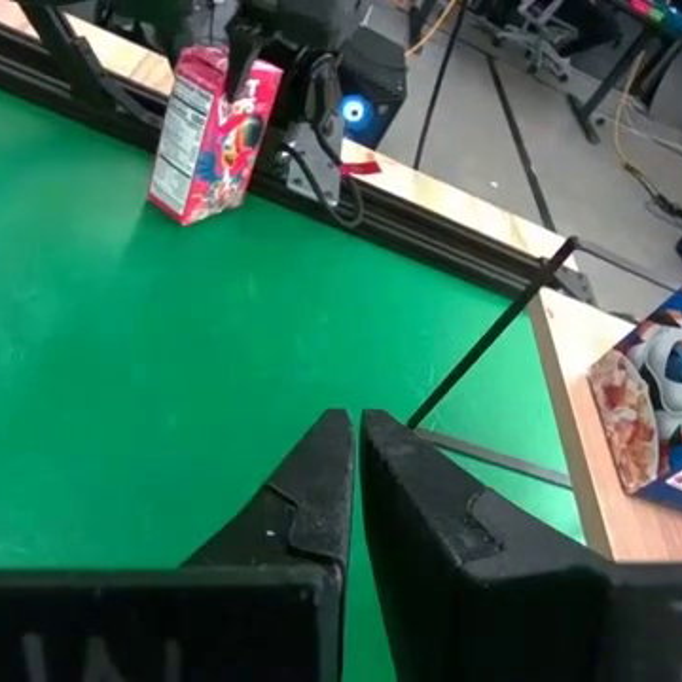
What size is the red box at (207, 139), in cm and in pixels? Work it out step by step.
Real size ≈ 11.2 cm
Edge pixels: (181, 222), (227, 77)
Size in pixels = √((227 - 181)² + (222 - 77)²) = 152 px
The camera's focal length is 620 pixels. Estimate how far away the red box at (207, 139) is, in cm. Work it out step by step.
Distance = focal length × real size / size in pixels = 620 × 11.2 / 152 = 45.7 cm
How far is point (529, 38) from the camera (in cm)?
437.6
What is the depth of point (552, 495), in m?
0.453
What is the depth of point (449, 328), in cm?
54.4
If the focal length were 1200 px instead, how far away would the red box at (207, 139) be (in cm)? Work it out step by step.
Distance = focal length × real size / size in pixels = 1200 × 11.2 / 152 = 88.4 cm
